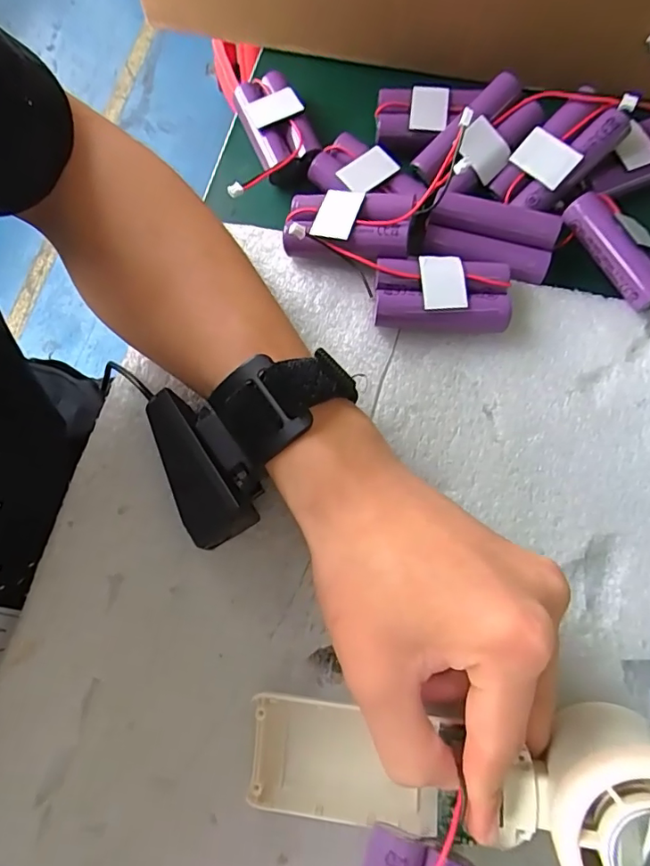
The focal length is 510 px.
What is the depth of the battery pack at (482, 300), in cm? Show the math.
Endpoints: (375, 292), (511, 299)
Actual span ≈ 6.8 cm
Span in pixels = √((511 - 375)² + (299 - 292)²) = 136 px
Depth = focal length × actual span / span in pixels = 510 × 6.8 / 136 = 25.5 cm
